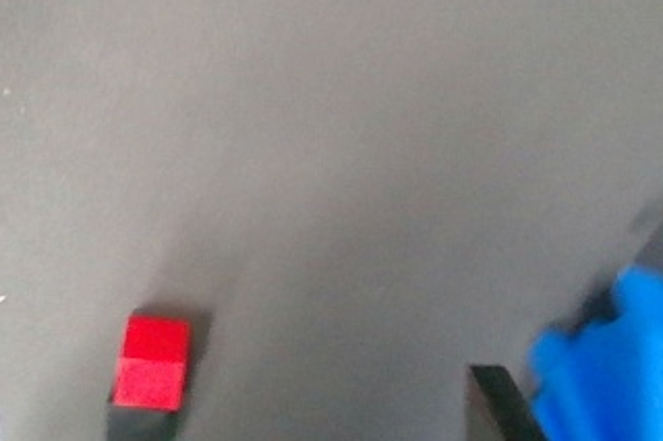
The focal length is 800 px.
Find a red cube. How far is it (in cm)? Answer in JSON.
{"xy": [152, 359], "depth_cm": 43.1}
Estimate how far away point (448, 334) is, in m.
0.455
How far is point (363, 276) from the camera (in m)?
0.443
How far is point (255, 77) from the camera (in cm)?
40.1
